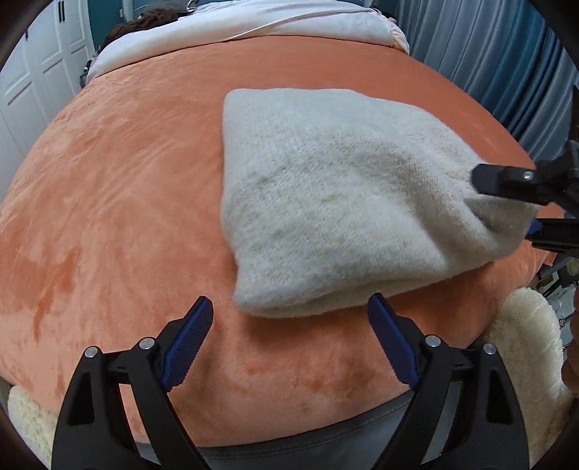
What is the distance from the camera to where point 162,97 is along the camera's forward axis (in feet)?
1.016

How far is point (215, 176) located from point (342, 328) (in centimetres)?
17.7

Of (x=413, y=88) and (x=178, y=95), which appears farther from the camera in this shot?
(x=413, y=88)

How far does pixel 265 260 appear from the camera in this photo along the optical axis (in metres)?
0.114

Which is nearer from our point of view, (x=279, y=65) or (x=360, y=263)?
(x=360, y=263)

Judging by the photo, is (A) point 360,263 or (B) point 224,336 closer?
(A) point 360,263

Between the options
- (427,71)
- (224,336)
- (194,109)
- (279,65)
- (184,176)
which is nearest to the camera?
(224,336)

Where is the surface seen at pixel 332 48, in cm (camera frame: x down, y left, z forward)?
(-70.6, -16.2, 60.1)

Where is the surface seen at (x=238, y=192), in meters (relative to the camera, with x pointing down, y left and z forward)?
(-0.025, 0.029, 0.124)

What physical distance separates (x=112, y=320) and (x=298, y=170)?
0.177 metres

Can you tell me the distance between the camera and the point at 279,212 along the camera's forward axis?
0.380 feet

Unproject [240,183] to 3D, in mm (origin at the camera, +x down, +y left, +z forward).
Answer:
(-31, 28, 125)

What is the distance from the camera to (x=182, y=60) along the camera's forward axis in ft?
1.501

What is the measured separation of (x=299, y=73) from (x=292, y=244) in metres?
0.439

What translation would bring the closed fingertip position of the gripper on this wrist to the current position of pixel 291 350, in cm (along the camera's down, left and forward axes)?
(4.2, -0.2, 0.4)

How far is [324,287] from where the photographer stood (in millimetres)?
112

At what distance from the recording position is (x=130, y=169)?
0.679 ft

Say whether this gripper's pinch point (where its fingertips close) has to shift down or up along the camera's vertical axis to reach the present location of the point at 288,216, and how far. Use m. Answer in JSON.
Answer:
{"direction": "up", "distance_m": 0.045}

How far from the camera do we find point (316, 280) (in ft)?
0.360

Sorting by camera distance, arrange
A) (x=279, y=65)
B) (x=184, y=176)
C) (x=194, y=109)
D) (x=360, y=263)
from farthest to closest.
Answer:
(x=279, y=65) > (x=194, y=109) > (x=184, y=176) > (x=360, y=263)

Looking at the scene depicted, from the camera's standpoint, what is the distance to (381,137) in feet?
0.395

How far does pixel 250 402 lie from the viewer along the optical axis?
11.4 centimetres

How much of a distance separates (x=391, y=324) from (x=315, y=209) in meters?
0.067

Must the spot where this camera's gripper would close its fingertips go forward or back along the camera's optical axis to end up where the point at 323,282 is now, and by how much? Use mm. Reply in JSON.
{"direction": "back", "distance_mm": 20}

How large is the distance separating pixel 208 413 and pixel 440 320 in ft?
0.645

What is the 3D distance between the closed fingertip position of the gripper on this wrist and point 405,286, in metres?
0.080

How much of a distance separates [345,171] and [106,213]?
230 mm
